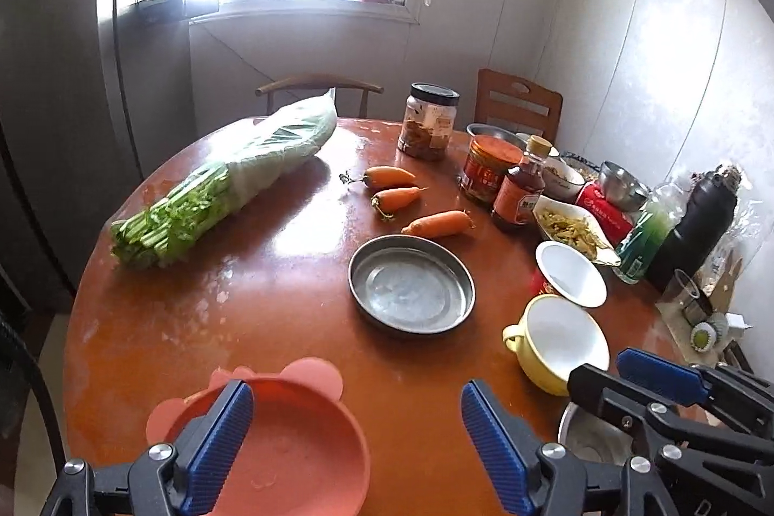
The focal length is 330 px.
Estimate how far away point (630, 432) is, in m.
0.083
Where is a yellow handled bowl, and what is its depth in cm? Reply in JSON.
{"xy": [561, 342], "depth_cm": 32.3}
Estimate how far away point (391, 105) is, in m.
1.274
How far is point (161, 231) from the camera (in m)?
0.318
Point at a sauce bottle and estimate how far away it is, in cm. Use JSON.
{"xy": [518, 188], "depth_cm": 41.5}
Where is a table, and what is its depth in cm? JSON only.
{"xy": [283, 296], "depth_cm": 33.8}
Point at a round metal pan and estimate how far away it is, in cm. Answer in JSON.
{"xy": [411, 291], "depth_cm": 36.3}
